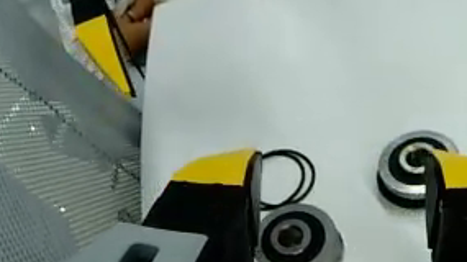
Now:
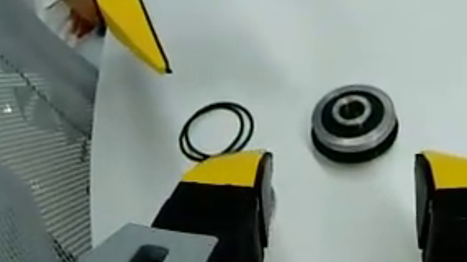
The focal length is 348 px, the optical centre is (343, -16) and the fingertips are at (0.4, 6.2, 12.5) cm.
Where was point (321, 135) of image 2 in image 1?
[388, 181]
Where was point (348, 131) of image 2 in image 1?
[414, 178]
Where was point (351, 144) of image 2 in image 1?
[418, 192]
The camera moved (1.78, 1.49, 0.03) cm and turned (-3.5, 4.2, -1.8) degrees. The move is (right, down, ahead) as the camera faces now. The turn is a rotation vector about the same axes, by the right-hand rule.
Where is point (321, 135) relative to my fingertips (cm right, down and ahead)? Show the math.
In image 1: (388, 181)
Lens distortion: too large to triangulate
Estimated depth ≈ 15.5 cm
Right of the camera ≈ -1.0 cm
Down from the camera ≈ 7.2 cm
Offset = (right, down, depth) − fingertips = (-1.0, 7.2, 15.5) − (0.4, 6.2, 12.5) = (-1.4, 1.0, 3.0) cm
Would closing now pinch that exact spot? no
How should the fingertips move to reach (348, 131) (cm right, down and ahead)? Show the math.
In image 1: (414, 178)
Lens distortion: too large to triangulate
Estimated depth ≈ 15.3 cm
Right of the camera ≈ 0.2 cm
Down from the camera ≈ 6.9 cm
Offset = (right, down, depth) − fingertips = (0.2, 6.9, 15.3) − (0.4, 6.2, 12.5) = (-0.2, 0.7, 2.8) cm
Would closing now pinch that exact spot? no
